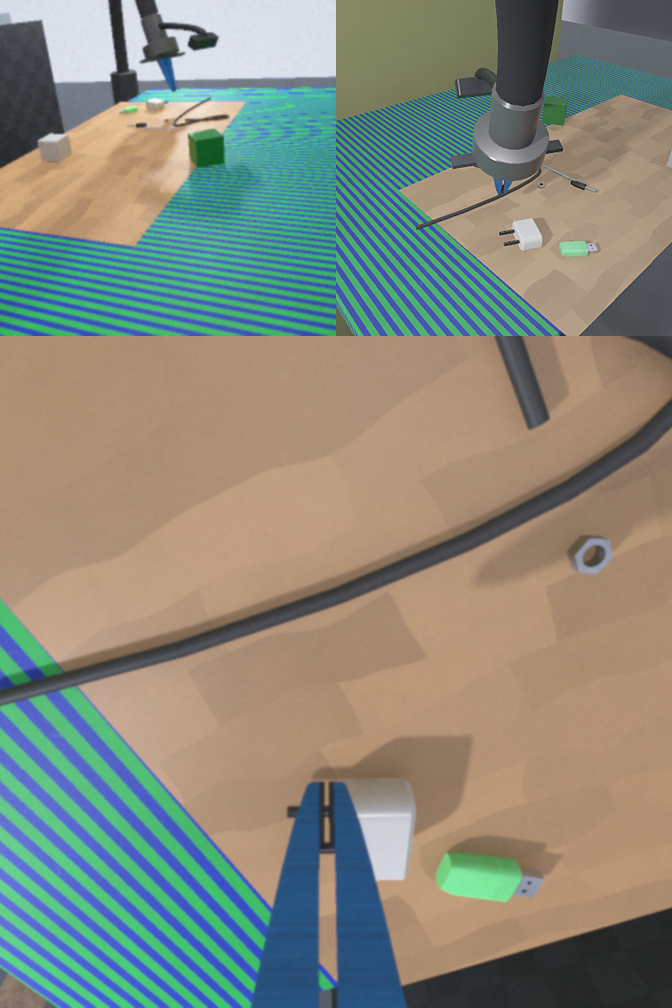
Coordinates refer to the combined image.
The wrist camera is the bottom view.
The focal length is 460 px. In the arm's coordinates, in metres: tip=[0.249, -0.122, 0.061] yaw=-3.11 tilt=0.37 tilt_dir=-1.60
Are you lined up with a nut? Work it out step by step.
Nut: pixel (599, 555)
Going straight down, the gripper lands at: (322, 704)
Error right in the picture ≈ 0.081 m
Error up in the picture ≈ 0.049 m
Picture right, in the arm's axes = (cos(yaw), sin(yaw)) = (cos(-3.11), sin(-3.11)) = (-1.000, -0.032)
Picture up, in the arm's axes = (-sin(yaw), cos(yaw)) = (0.032, -1.000)
Move = error right · picture right + error up · picture up = 0.081 · (-1.000, -0.032) + 0.049 · (0.032, -1.000) = (-0.079, -0.052) m
Goal = tip + move = (0.249, -0.122) + (-0.079, -0.052) = (0.170, -0.174) m
Distance to move = √((-0.079)² + (-0.052)²) = 0.095 m
Lined up (within 0.02 m)? 0.095 ≥ 0.02, so no
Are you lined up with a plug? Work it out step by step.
Plug: pixel (381, 823)
Going straight down, the gripper lands at: (322, 704)
Error right in the picture ≈ 0.019 m
Error up in the picture ≈ -0.037 m
Picture right, in the arm's axes = (cos(yaw), sin(yaw)) = (cos(-3.11), sin(-3.11)) = (-1.000, -0.032)
Picture up, in the arm's axes = (-sin(yaw), cos(yaw)) = (0.032, -1.000)
Move = error right · picture right + error up · picture up = 0.019 · (-1.000, -0.032) + (-0.037) · (0.032, -1.000) = (-0.020, 0.036) m
Goal = tip + move = (0.249, -0.122) + (-0.020, 0.036) = (0.229, -0.086) m
Distance to move = √((-0.020)² + 0.036²) = 0.041 m
Lined up (within 0.02 m)? 0.041 ≥ 0.02, so no
